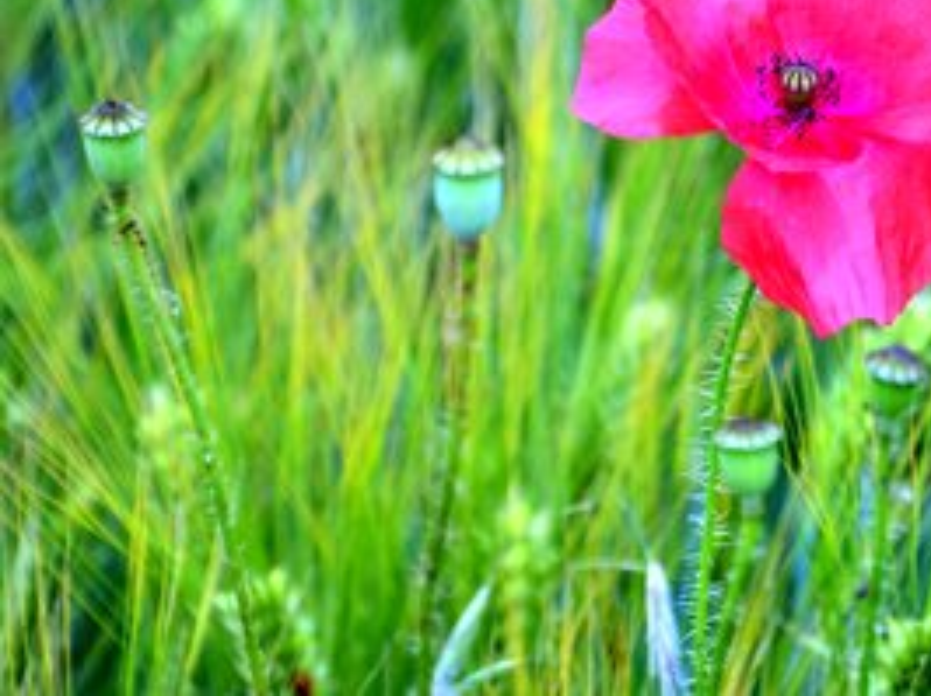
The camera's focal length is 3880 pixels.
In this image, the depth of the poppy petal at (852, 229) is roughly 58.5 cm.
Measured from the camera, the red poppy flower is 60.3 cm away.
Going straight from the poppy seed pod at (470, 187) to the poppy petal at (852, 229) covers 8.4 cm.
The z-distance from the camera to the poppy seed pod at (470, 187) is 64.1 cm.
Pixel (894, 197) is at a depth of 59.3 cm.
